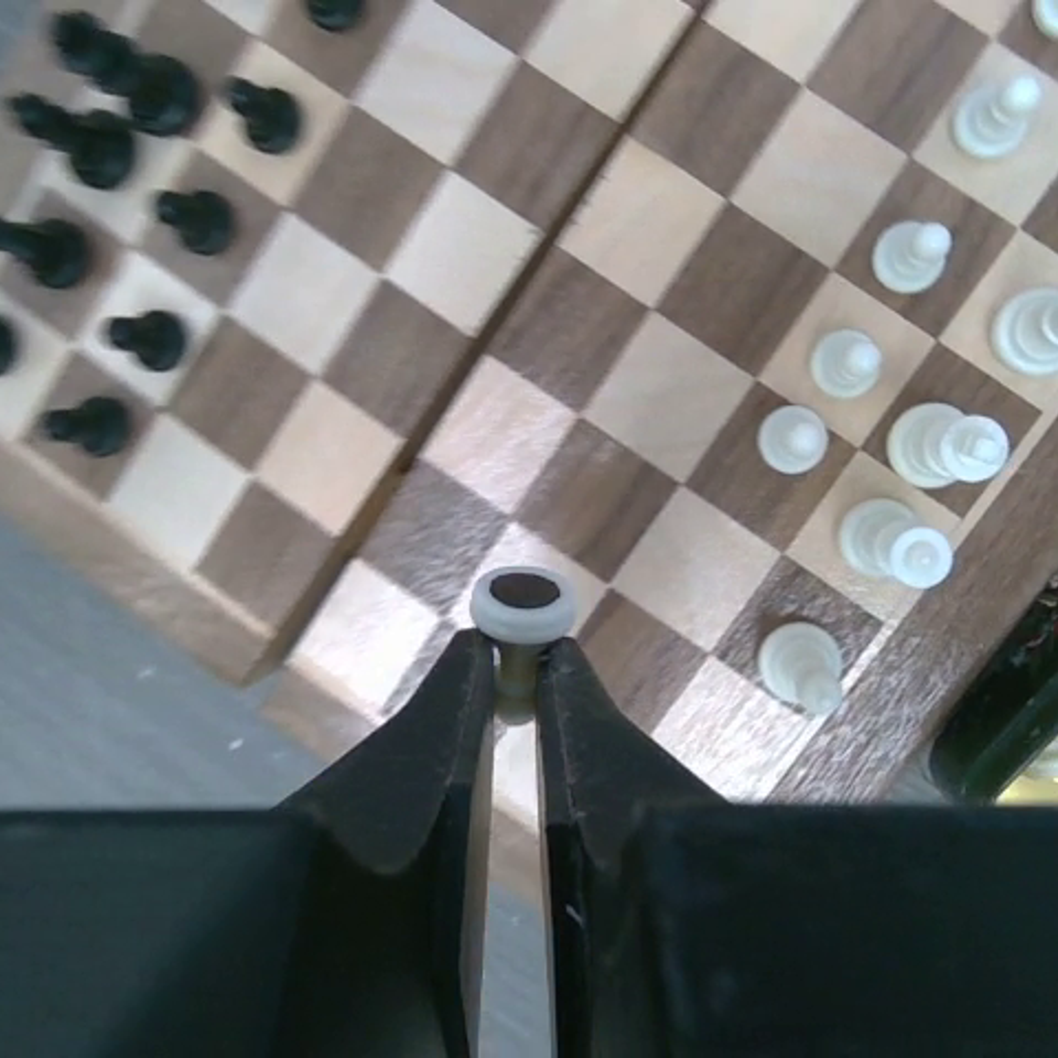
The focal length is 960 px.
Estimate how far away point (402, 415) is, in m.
0.24
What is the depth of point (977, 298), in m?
0.22
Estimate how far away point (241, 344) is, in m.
0.24
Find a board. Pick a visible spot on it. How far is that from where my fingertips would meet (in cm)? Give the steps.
Where the fingertips would meet: pixel (510, 656), depth ≈ 14.9 cm
Board: pixel (468, 98), depth ≈ 23.0 cm
Ahead = object depth - fingertip depth = 23.0 - 14.9 = 8.1 cm
Right of the fingertips ≈ -1.2 cm
Down from the fingertips ≈ -12.5 cm
Total distance = sqrt(ahead^2 + right^2 + down^2) = sqrt(8.1^2 + (-1.2)^2 + (-12.5)^2) = 14.9 cm
